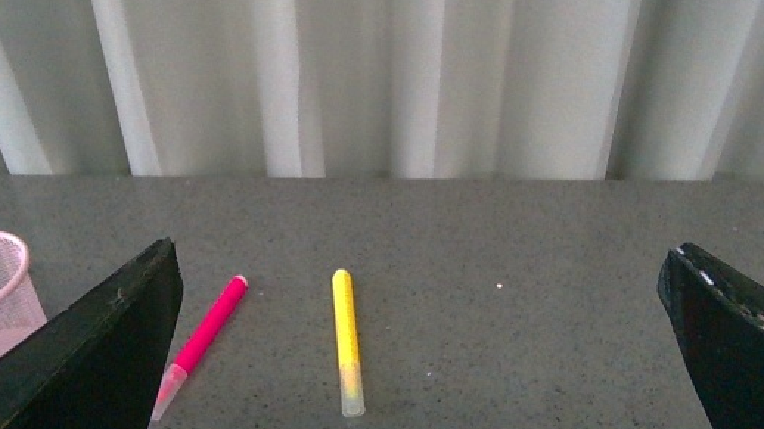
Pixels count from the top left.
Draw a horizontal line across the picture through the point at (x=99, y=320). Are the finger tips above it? yes
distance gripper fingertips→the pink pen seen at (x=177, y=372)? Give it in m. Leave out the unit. 0.376
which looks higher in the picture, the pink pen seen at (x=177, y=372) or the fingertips the fingertips
